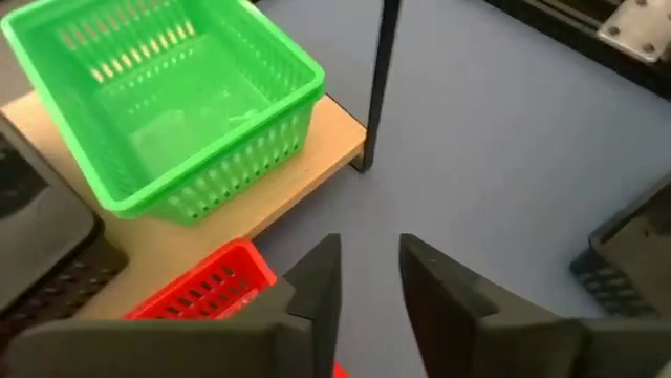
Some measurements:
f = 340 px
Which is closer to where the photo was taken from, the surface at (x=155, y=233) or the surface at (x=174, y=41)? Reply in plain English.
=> Out of the surface at (x=155, y=233) and the surface at (x=174, y=41), closest to the camera is the surface at (x=155, y=233).
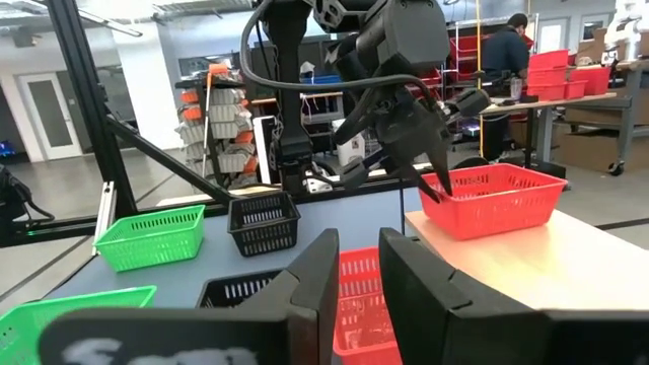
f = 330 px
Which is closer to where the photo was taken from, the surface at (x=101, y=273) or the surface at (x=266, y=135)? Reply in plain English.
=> Out of the surface at (x=101, y=273) and the surface at (x=266, y=135), closest to the camera is the surface at (x=101, y=273).
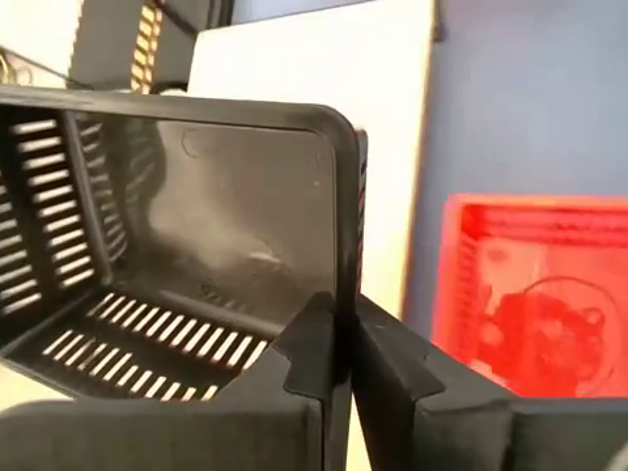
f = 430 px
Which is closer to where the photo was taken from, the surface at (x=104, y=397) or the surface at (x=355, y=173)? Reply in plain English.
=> Out of the surface at (x=104, y=397) and the surface at (x=355, y=173), closest to the camera is the surface at (x=355, y=173).
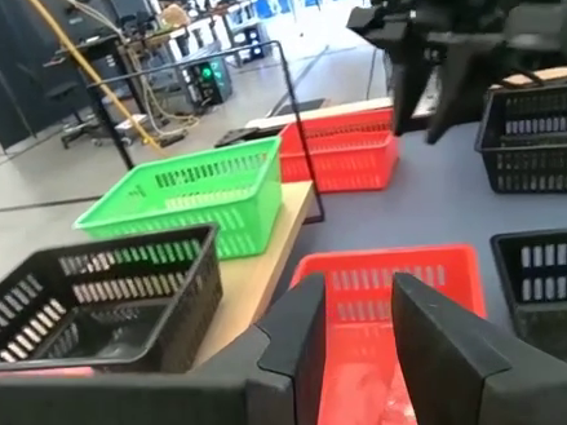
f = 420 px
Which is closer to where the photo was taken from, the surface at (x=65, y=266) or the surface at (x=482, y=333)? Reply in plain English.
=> Out of the surface at (x=65, y=266) and the surface at (x=482, y=333), closest to the camera is the surface at (x=482, y=333).
